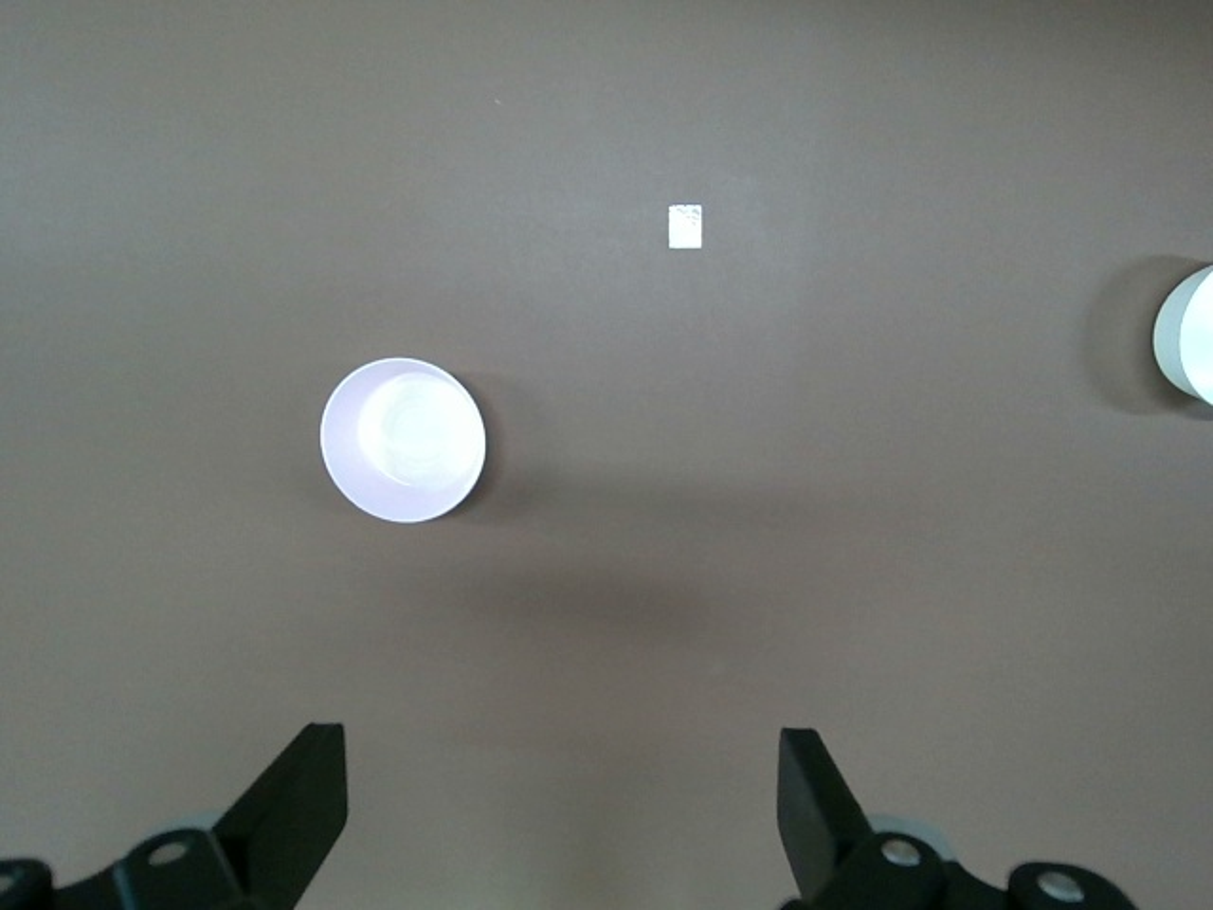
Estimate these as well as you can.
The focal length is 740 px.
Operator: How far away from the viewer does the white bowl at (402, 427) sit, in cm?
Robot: 56.8 centimeters.
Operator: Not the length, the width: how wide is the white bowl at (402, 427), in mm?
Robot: My estimate is 118 millimeters.
